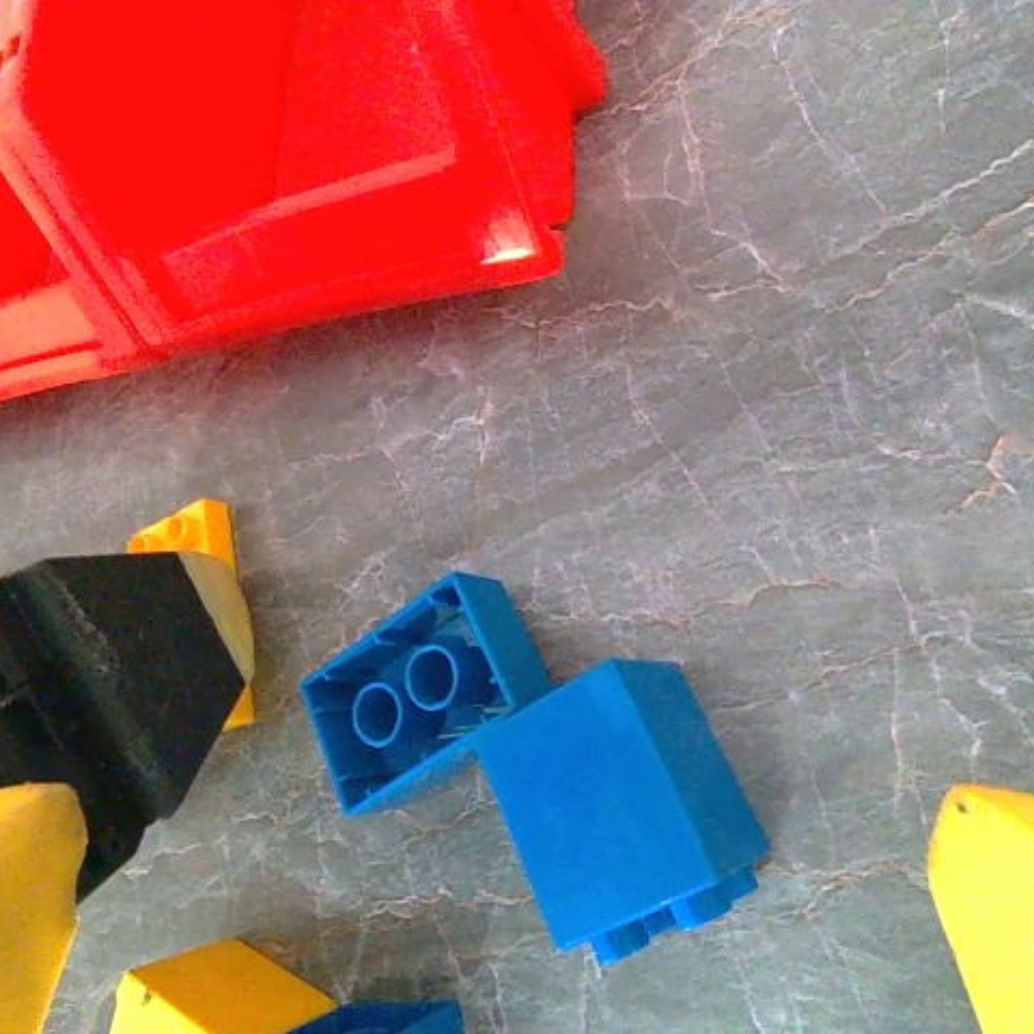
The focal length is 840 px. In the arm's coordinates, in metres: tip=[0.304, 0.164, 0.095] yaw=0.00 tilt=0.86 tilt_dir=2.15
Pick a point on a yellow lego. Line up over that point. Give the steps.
Yellow lego: pixel (218, 989)
Where the gripper would land: (673, 792)
Offset right in the image ≈ -0.116 m
Offset up in the image ≈ -0.049 m
Image right, in the arm's axes = (cos(yaw), sin(yaw)) = (cos(0.00), sin(0.00)) = (1.000, 0.000)
Image up, in the arm's axes = (-sin(yaw), cos(yaw)) = (0.000, 1.000)
Move = offset right · image right + offset up · image up = -0.116 · (1.000, 0.000) + (-0.049) · (0.000, 1.000) = (-0.116, -0.049) m
Target = tip + move = (0.304, 0.164) + (-0.116, -0.049) = (0.188, 0.115) m
Distance to move = √((-0.116)² + (-0.049)²) = 0.126 m
Lined up before moving (within 0.02 m)? 0.126 ≥ 0.02, so no
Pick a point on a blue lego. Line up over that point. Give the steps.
Blue lego: pixel (634, 828)
Where the gripper would land: (673, 792)
Offset right in the image ≈ -0.007 m
Offset up in the image ≈ -0.005 m
Image right, in the arm's axes = (cos(yaw), sin(yaw)) = (cos(0.00), sin(0.00)) = (1.000, 0.000)
Image up, in the arm's axes = (-sin(yaw), cos(yaw)) = (0.000, 1.000)
Move = offset right · image right + offset up · image up = -0.007 · (1.000, 0.000) + (-0.005) · (0.000, 1.000) = (-0.007, -0.005) m
Target = tip + move = (0.304, 0.164) + (-0.007, -0.005) = (0.297, 0.159) m
Distance to move = √((-0.007)² + (-0.005)²) = 0.009 m
Lined up before moving (within 0.02 m)? 0.009 < 0.02, so yes
